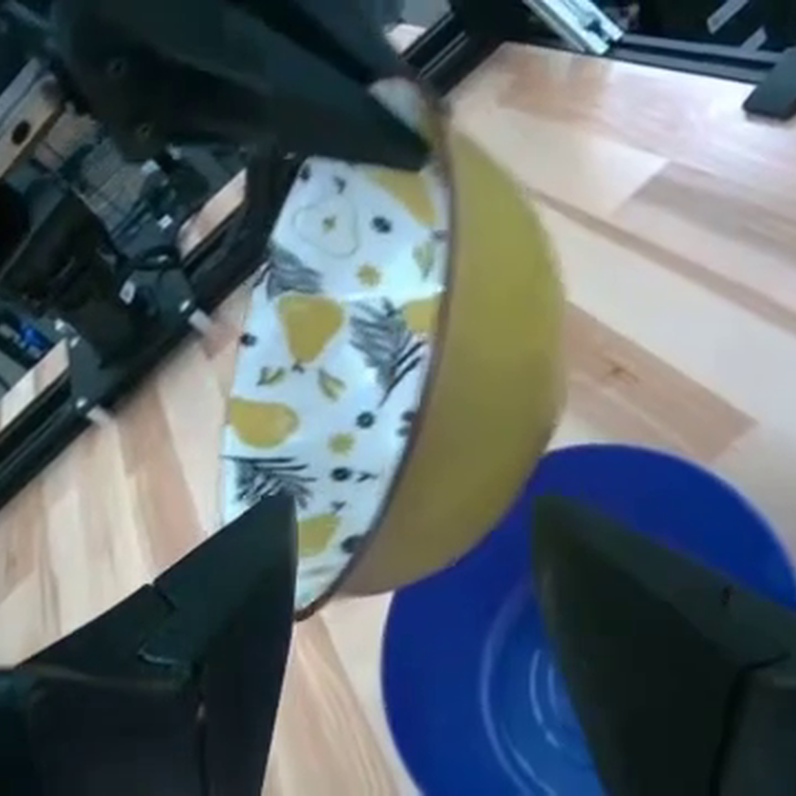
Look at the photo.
### Which way, and how far, should the hand shift sideways to be centered on the blue bowl at (489, 739)?
3.5 centimetres to the right

### Relative to the claw's center line in the wrist camera, how far up or down is the blue bowl at (489, 739)?
13.3 centimetres down

### How far must the jaws travel forward to reach the level of the blue bowl at (489, 739)?
9.2 centimetres

